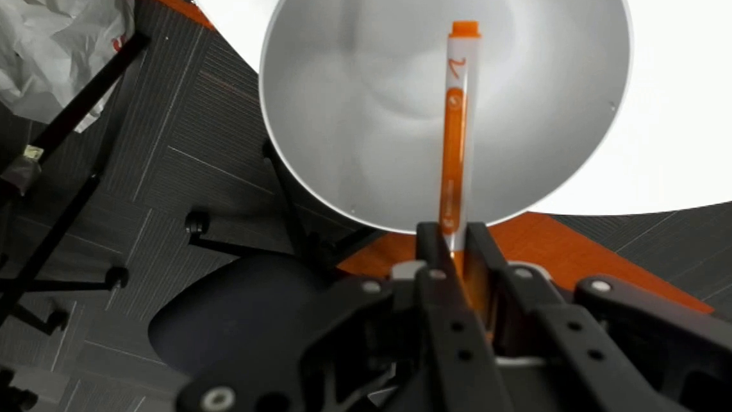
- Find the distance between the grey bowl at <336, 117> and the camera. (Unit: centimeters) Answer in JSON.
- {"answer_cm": 25.6}
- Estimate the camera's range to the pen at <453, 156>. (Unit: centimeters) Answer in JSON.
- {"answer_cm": 16.0}
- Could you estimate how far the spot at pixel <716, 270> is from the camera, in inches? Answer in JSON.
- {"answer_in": 59.0}
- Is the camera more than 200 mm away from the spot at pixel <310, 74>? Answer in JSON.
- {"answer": true}
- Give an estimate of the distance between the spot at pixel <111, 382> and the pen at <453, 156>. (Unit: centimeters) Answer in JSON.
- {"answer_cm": 228.0}
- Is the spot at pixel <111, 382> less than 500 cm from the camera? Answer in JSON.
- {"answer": true}
